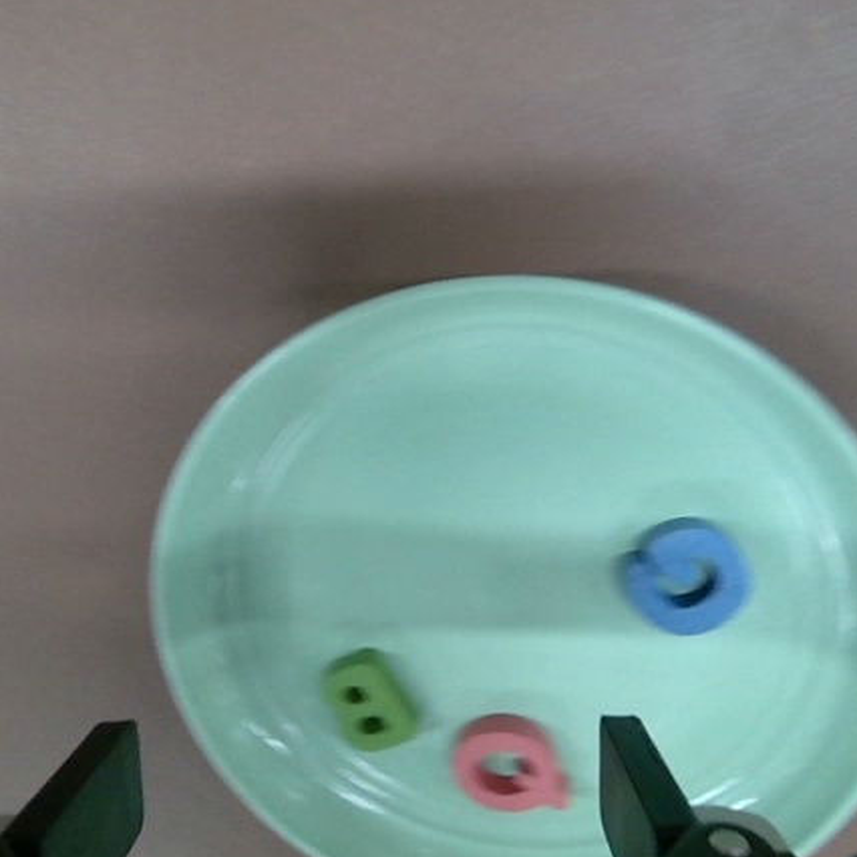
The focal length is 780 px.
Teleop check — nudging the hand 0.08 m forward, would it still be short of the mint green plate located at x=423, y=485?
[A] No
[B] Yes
A
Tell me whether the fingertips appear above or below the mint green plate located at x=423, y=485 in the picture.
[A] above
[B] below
B
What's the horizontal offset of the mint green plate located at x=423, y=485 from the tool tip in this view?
1.2 cm to the right.
